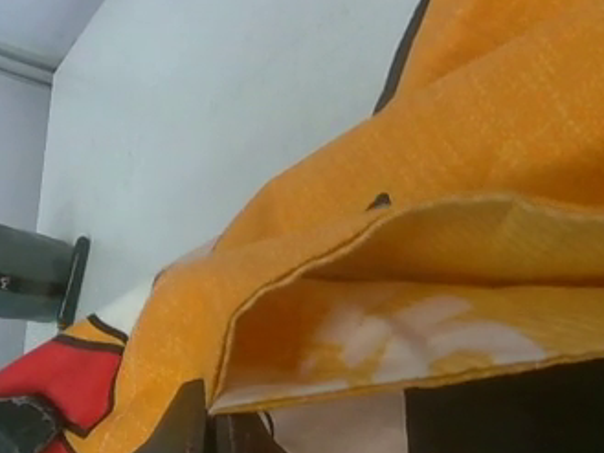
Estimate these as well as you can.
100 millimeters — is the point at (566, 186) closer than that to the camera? no
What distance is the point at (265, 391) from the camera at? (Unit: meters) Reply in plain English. Relative to the camera, the point at (265, 391) sits at a depth of 0.128 meters.
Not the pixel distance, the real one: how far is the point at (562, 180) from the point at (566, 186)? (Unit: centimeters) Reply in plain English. The Euclidean distance from the point at (562, 180) to the point at (566, 186) measures 0.2 centimeters.
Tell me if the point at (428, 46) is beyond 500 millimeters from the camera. no
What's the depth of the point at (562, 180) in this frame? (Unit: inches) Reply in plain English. Seen from the camera, the point at (562, 180) lies at a depth of 7.9 inches.
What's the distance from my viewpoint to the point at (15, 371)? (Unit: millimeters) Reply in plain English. The estimated depth of the point at (15, 371) from the camera is 188 millimeters.
